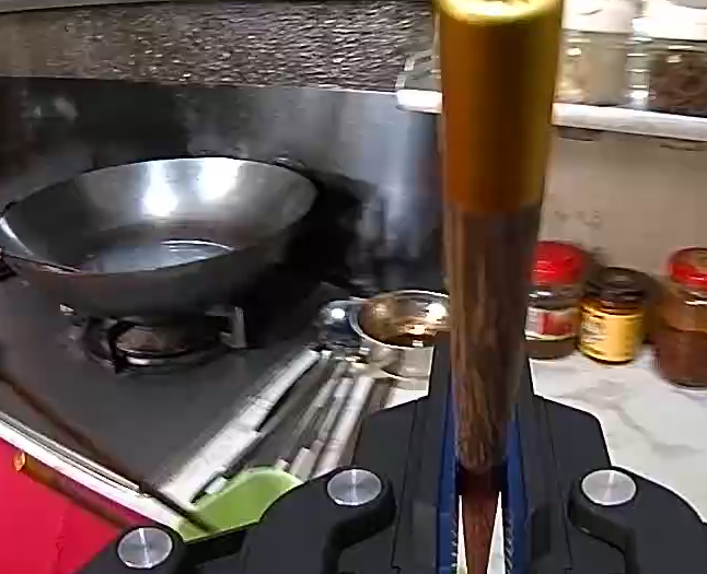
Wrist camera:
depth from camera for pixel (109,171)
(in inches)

32.9in or so.

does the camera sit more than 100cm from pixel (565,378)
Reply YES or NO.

NO

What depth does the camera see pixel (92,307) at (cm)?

Somewhere near 61.0cm.

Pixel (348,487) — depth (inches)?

3.1in from the camera.

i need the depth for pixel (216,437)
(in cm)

Pixel (216,437) sits about 61.1cm away.

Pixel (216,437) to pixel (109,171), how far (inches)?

Around 16.1in, point to point.

